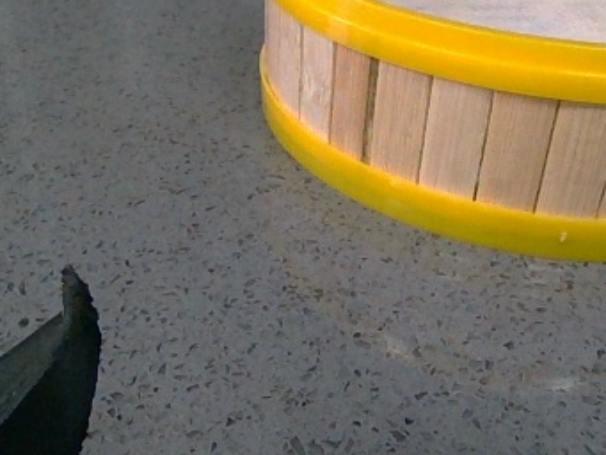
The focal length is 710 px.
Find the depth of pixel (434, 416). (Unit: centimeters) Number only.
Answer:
16.7
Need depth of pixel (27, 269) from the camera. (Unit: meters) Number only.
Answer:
0.207
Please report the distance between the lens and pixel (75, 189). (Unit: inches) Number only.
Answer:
9.5
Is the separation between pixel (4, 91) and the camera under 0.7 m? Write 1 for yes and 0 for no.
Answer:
1
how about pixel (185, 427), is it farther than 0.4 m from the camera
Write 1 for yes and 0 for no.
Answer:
0
